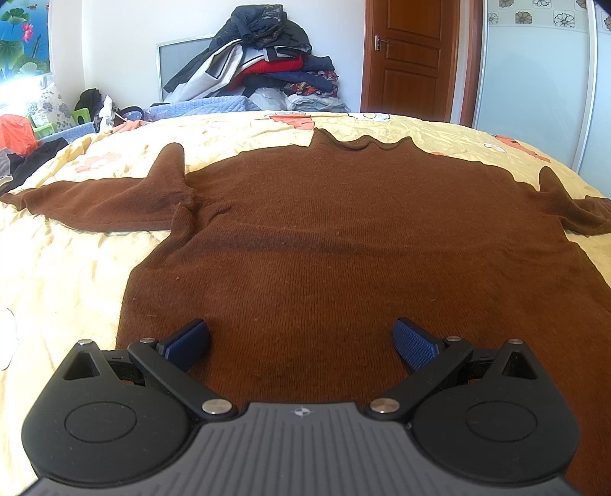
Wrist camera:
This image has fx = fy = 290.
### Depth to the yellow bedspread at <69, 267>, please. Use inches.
~7.0 in

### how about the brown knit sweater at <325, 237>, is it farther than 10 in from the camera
No

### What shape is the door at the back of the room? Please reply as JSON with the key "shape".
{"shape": "rectangular"}

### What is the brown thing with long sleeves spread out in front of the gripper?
A knit sweater

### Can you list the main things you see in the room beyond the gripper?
Sweater, bed, pile of clothes, door, wardrobe

